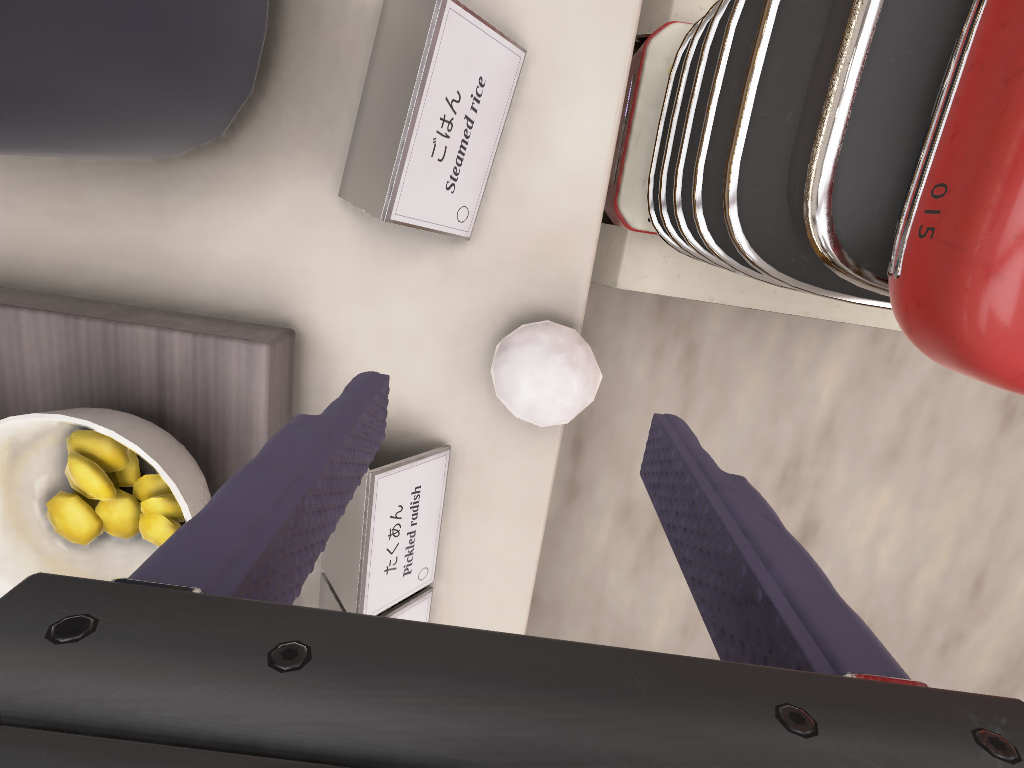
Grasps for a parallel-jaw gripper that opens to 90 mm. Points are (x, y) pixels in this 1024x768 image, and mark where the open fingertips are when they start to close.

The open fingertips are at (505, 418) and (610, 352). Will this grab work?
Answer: Yes

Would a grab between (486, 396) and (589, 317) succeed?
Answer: Yes

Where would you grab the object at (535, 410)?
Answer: [[476, 376], [616, 356]]

